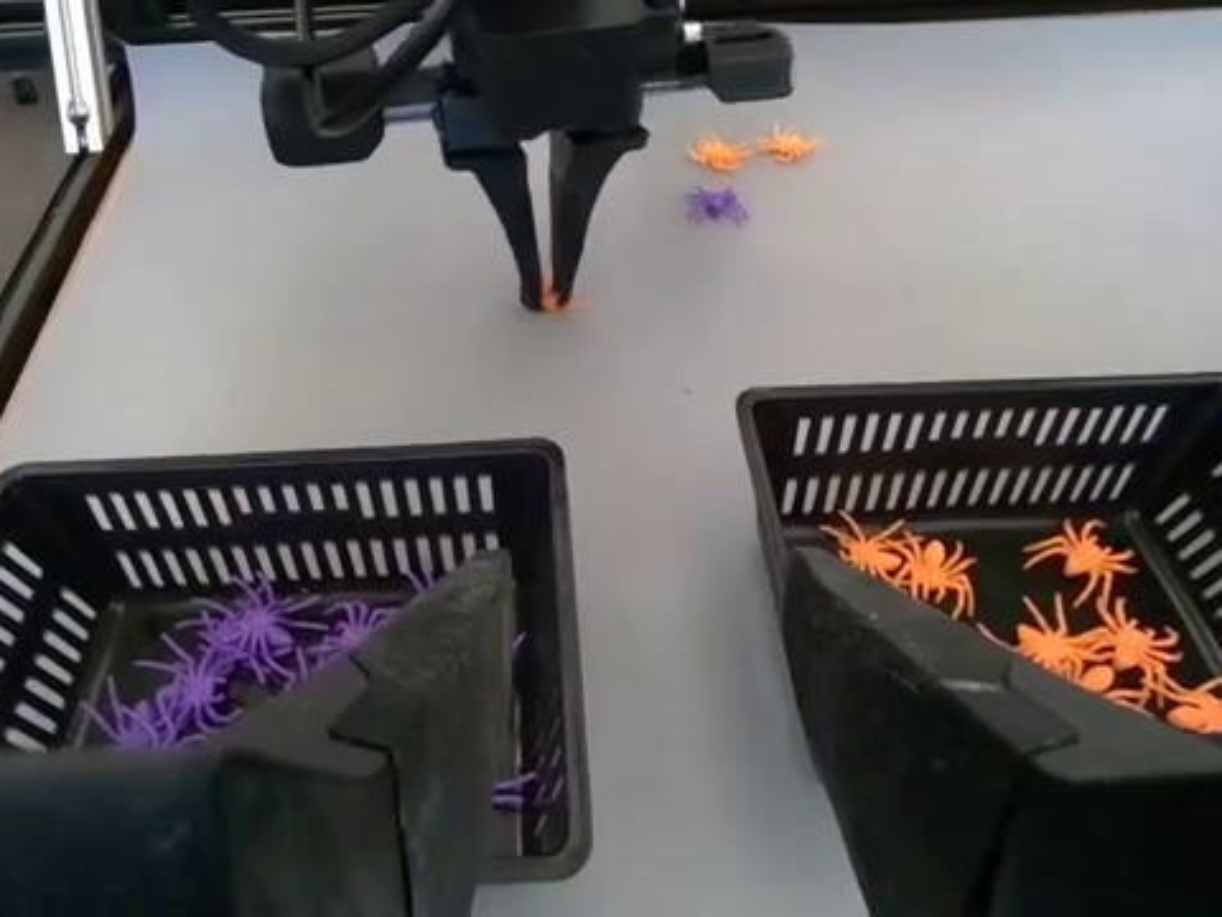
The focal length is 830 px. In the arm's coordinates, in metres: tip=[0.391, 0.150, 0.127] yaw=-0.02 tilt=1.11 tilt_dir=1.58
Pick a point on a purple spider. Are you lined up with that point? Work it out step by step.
Purple spider: at (192, 699)
Where the gripper would land if lowered straight down: (638, 894)
Gap right in the picture ~ -0.124 m
Gap up in the picture ~ 0.047 m
Picture right, in the arm's axes = (cos(yaw), sin(yaw)) = (cos(-0.02), sin(-0.02)) = (1.000, -0.020)
Picture up, in the arm's axes = (-sin(yaw), cos(yaw)) = (0.020, 1.000)
Move = gap right * picture right + gap up * picture up = -0.124 * (1.000, -0.020) + 0.047 * (0.020, 1.000) = (-0.123, 0.049) m
New position = tip + move = (0.391, 0.150) + (-0.123, 0.049) = (0.268, 0.199) m
Distance to move = sqrt((-0.123)**2 + 0.049**2) = 0.132 m
Lined up (within 0.02 m)? 0.132 >= 0.02, so no
